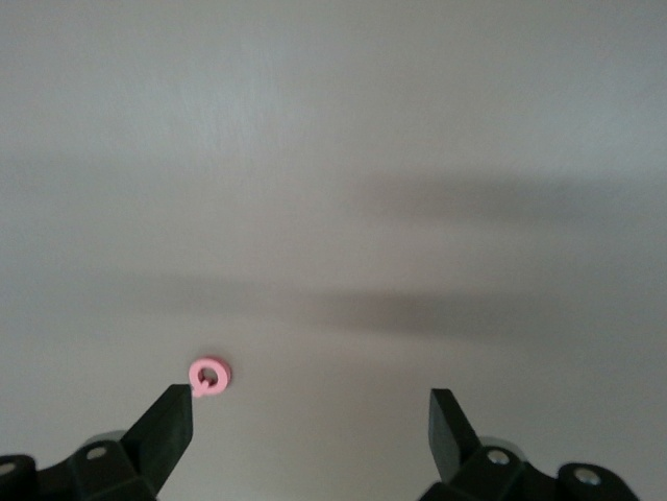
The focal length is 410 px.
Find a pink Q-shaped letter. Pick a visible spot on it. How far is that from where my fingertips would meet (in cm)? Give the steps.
Where the fingertips would meet: pixel (311, 408), depth ≈ 16.4 cm
Pink Q-shaped letter: pixel (204, 385), depth ≈ 32.4 cm
Ahead = object depth - fingertip depth = 32.4 - 16.4 = 16.0 cm
Right of the fingertips ≈ -9.6 cm
Down from the fingertips ≈ 4.3 cm
Straight-line distance = √(ahead² + right² + down²) = √(16.0² + (-9.6)² + 4.3²) = 19.1 cm
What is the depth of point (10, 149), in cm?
29.4
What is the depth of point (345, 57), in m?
0.264
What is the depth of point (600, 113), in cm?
26.2
